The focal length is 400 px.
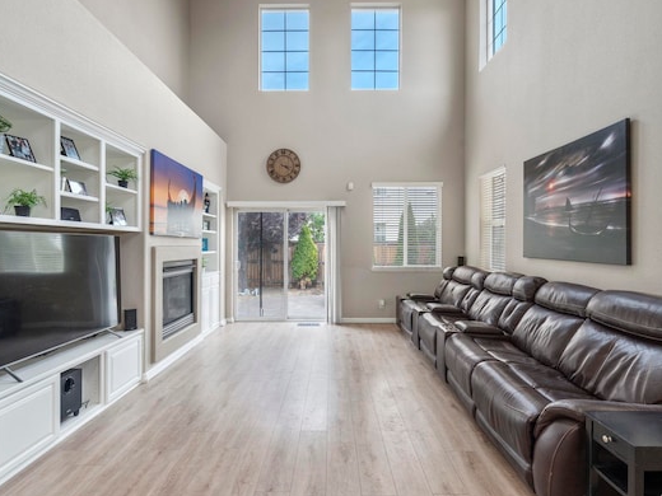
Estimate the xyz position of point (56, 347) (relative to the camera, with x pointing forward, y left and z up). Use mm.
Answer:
(2905, 1982, -722)

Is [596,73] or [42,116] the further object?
[596,73]

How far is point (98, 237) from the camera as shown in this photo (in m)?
3.37

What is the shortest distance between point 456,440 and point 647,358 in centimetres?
129

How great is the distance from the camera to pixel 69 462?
2.53 meters

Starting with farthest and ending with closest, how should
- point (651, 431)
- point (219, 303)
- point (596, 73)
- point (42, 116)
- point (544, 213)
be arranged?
point (219, 303) > point (544, 213) > point (596, 73) > point (42, 116) > point (651, 431)

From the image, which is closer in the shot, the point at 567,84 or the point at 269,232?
the point at 567,84

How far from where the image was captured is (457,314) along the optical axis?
4.83m

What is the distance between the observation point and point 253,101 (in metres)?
6.88

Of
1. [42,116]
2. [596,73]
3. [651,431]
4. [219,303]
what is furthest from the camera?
[219,303]

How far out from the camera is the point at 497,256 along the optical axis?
5.61 m

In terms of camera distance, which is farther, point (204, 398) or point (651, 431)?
point (204, 398)

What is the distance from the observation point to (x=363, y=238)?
6.90m

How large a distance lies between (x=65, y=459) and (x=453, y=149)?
256 inches

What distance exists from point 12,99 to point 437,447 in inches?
138

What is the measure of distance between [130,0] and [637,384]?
625 cm

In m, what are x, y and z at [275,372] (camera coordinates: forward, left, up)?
(4.30, 0.59, -1.33)

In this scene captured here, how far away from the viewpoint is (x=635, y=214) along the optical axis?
2.90 meters

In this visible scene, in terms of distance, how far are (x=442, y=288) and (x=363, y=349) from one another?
1671mm

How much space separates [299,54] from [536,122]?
4297mm

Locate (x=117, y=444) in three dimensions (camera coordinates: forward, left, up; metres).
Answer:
(2.76, 1.46, -1.35)

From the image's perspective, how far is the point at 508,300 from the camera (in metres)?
4.12

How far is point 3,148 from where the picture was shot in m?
2.43
